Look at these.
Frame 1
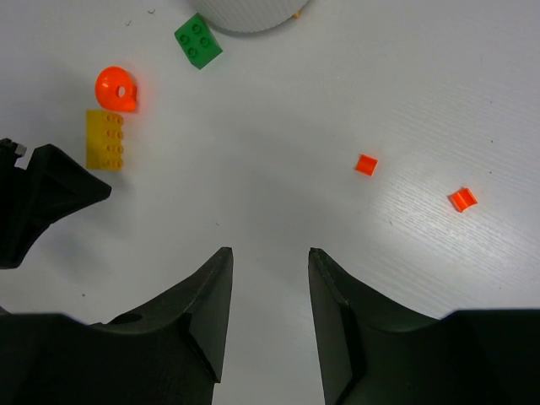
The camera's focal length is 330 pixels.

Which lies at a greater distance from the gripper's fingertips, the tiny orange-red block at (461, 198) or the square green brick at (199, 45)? The square green brick.
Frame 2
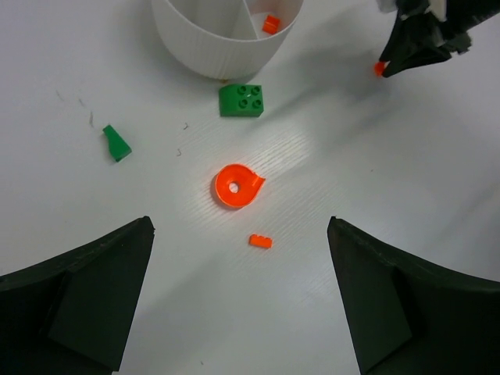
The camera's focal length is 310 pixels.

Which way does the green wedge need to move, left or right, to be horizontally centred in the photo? Right.
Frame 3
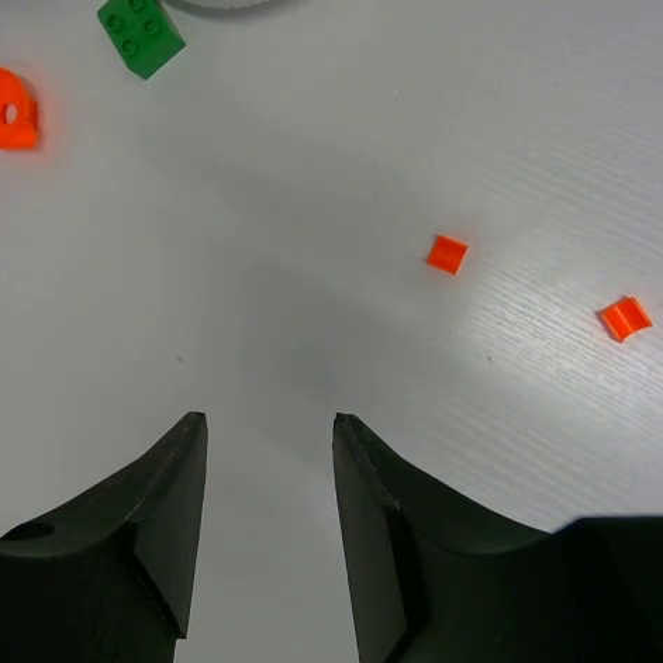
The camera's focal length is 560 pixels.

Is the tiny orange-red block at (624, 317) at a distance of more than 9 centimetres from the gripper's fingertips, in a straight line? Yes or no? Yes.
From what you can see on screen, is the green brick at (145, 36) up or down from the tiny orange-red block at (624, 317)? Up.
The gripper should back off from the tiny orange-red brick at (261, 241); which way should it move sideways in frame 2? Left.
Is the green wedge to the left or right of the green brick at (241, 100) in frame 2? Left.
